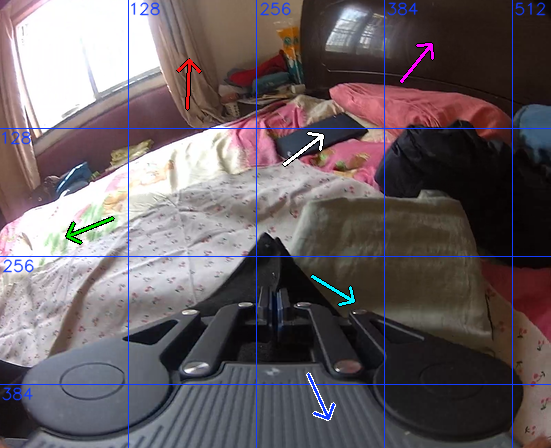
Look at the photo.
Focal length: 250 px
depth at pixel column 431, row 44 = 50.0cm.
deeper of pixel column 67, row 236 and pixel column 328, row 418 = Pixel column 67, row 236.
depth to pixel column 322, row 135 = 66.3cm.
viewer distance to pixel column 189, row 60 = 159.8cm.
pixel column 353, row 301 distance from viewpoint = 19.4cm.
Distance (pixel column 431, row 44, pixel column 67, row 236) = 118.9cm.
